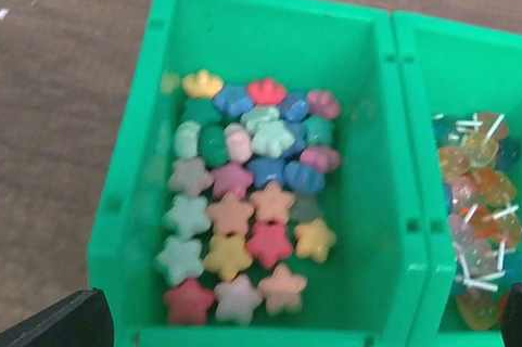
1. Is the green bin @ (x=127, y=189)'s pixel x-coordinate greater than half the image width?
No.
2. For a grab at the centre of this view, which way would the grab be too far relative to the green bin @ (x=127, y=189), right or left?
Right.
